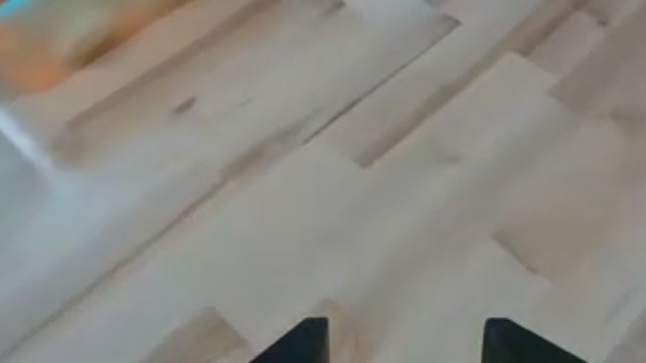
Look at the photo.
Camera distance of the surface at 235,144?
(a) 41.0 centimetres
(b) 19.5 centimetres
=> a
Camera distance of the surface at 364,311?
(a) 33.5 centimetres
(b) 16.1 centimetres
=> a
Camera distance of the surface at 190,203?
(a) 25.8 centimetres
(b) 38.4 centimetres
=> b
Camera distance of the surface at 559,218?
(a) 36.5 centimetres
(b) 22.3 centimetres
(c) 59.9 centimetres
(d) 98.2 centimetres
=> a
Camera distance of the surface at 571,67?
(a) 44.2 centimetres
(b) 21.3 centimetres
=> a
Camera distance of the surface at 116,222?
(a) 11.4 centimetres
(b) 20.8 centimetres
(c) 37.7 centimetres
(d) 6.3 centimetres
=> c
